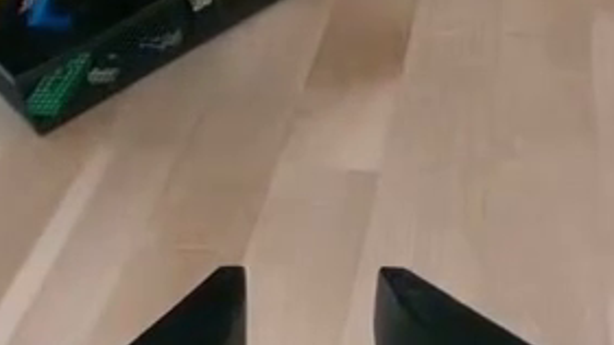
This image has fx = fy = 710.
Q: Pixel 77,287 is how far from pixel 547,84?
(1) 7.3 centimeters
(2) 24.3 centimeters
(3) 16.2 centimeters
(4) 10.9 centimeters
A: (2) 24.3 centimeters
Q: Pixel 186,328 is how far from pixel 396,311, in centimetres?
A: 2.9 centimeters.
Q: Pixel 191,337 is how far from pixel 525,169?
(1) 3.9 centimeters
(2) 14.0 centimeters
(3) 7.4 centimeters
(4) 26.7 centimeters
A: (4) 26.7 centimeters
